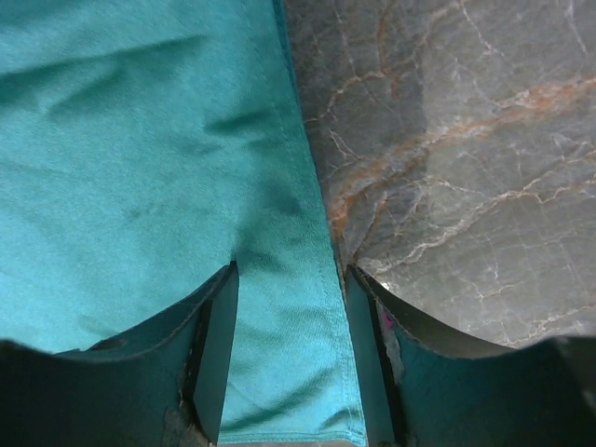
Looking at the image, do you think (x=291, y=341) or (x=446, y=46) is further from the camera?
(x=291, y=341)

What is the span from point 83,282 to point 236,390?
0.314ft

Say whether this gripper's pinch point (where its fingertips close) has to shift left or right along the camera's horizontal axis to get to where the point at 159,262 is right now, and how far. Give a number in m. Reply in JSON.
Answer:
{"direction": "left", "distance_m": 0.056}

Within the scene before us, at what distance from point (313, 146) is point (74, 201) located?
95 millimetres

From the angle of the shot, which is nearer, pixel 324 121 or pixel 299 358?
pixel 324 121

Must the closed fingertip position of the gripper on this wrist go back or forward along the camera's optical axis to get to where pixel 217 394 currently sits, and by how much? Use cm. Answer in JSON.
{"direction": "back", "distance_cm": 4.1}

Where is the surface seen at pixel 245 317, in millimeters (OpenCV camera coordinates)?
(-23, 42, 166)

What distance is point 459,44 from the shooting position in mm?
106

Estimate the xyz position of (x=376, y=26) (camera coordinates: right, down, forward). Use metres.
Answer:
(0.023, -0.058, 0.105)

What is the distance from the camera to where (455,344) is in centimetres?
7.3

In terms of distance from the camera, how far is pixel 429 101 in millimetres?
115

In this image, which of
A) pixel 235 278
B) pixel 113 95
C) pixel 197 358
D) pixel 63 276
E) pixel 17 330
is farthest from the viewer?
pixel 17 330

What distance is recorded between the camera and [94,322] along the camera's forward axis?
0.579 feet

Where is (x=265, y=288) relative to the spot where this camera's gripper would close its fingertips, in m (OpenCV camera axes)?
(-0.011, 0.007, 0.007)

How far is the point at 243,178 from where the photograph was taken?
0.428 feet

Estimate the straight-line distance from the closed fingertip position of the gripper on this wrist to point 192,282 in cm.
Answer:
4.5

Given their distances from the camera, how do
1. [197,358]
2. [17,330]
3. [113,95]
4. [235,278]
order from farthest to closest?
[17,330] → [235,278] → [113,95] → [197,358]

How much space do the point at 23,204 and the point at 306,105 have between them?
11.9 centimetres

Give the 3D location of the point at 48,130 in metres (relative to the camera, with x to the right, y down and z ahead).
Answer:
(-0.086, -0.033, 0.126)

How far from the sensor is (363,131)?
4.79 inches

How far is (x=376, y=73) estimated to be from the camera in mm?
112

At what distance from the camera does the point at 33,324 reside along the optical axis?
18.2 centimetres

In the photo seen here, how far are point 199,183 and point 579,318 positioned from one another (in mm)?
169

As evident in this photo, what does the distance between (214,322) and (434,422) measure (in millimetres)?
64

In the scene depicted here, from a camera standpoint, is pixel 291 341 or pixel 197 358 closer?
pixel 197 358

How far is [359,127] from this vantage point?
12.1cm

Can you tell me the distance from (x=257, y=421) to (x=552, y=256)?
17.2cm
